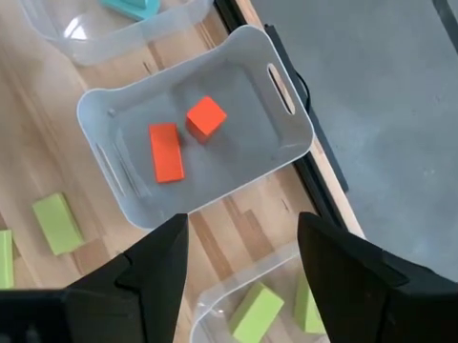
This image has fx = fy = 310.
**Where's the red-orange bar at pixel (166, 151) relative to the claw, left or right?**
Left.

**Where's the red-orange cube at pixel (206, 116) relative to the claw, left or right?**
Left.

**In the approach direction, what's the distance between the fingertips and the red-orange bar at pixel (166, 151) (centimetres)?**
22.3 centimetres.

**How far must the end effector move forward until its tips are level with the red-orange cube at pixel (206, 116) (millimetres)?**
214 millimetres.

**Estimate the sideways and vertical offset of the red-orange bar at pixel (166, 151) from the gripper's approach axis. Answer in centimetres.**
6.7 centimetres to the left, then 4.1 centimetres down.

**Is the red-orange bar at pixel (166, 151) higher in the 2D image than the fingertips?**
Yes.

